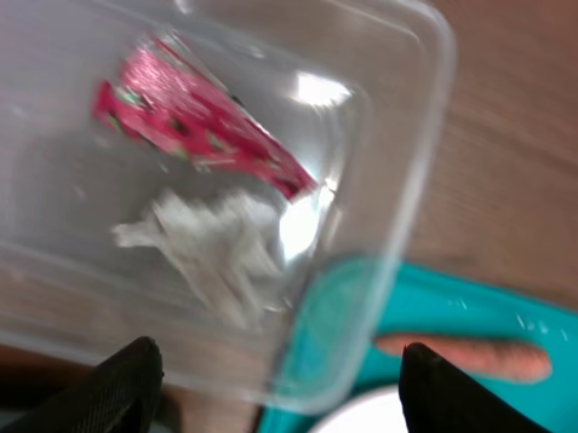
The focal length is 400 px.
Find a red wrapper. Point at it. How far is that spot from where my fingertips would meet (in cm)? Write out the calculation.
Where the fingertips would meet: at (278, 358), depth ≈ 9.5 cm
Red wrapper: at (201, 127), depth ≈ 22.3 cm
Ahead = object depth - fingertip depth = 22.3 - 9.5 = 12.8 cm
Right of the fingertips ≈ -4.5 cm
Down from the fingertips ≈ -8.6 cm
Distance = √(ahead² + right² + down²) = √(12.8² + (-4.5)² + (-8.6)²) = 16.1 cm
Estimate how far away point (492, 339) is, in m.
0.28
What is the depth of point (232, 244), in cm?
23.3
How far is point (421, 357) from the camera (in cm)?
8.4
